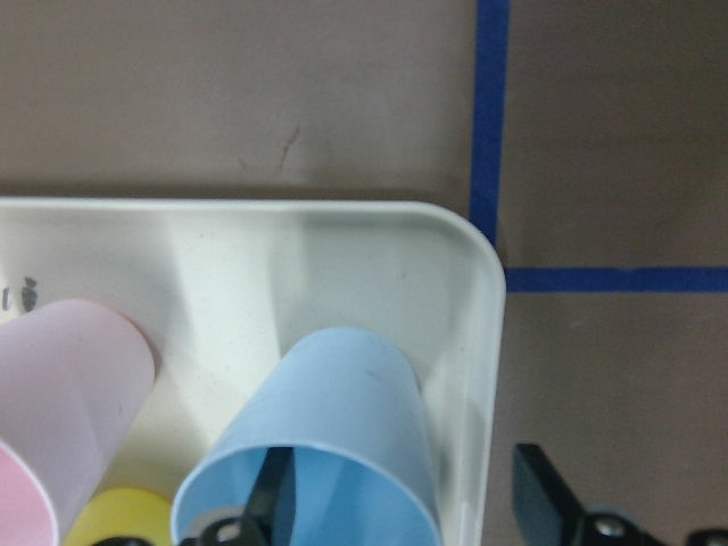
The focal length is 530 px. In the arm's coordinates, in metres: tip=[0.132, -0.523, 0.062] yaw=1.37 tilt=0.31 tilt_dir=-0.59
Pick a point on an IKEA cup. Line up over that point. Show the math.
IKEA cup: pixel (76, 366)
Spot straight below the gripper: (410, 414)
Offset right in the picture ≈ -0.116 m
Offset up in the picture ≈ 0.017 m
Picture right, in the arm's axes = (cos(yaw), sin(yaw)) = (cos(1.37), sin(1.37)) = (0.199, 0.980)
Picture up, in the arm's axes = (-sin(yaw), cos(yaw)) = (-0.980, 0.199)
Move = offset right × picture right + offset up × picture up = -0.116 × (0.199, 0.980) + 0.017 × (-0.980, 0.199) = (-0.040, -0.110) m
New position = tip + move = (0.132, -0.523) + (-0.040, -0.110) = (0.092, -0.633) m
Distance to move = √((-0.040)² + (-0.110)²) = 0.117 m
Lined up to begin with (within 0.02 m)? 0.117 ≥ 0.02, so no
